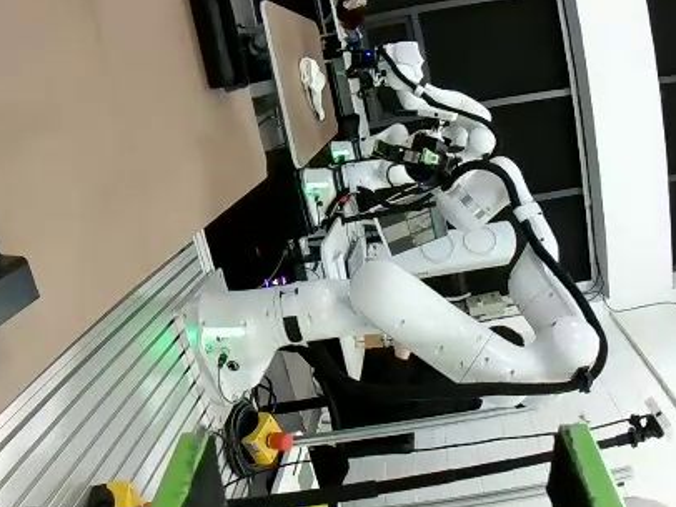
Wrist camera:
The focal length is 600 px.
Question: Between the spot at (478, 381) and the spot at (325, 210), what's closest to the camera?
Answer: the spot at (478, 381)

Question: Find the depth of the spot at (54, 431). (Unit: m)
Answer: 0.62 m

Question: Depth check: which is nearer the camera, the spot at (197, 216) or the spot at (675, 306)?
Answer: the spot at (197, 216)

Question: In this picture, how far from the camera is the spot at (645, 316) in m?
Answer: 4.59 m

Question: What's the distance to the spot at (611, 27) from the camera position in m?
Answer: 4.11 m

